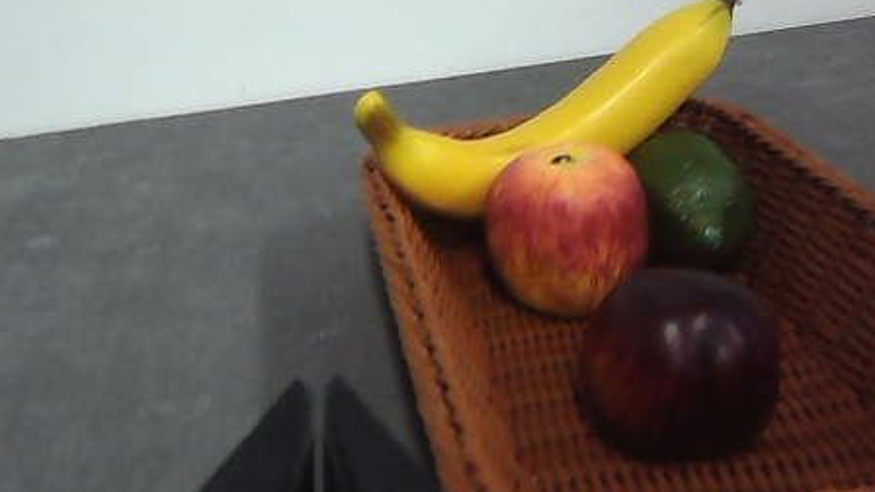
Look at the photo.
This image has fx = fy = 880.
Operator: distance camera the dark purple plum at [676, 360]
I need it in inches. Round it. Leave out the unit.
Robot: 11
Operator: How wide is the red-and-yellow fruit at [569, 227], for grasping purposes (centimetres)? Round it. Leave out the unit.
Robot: 7
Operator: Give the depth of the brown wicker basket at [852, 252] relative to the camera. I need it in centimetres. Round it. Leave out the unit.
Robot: 35
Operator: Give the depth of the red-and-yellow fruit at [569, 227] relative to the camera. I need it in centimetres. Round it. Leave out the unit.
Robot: 36
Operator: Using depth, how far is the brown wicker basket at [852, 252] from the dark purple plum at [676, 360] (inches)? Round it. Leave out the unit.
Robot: 4
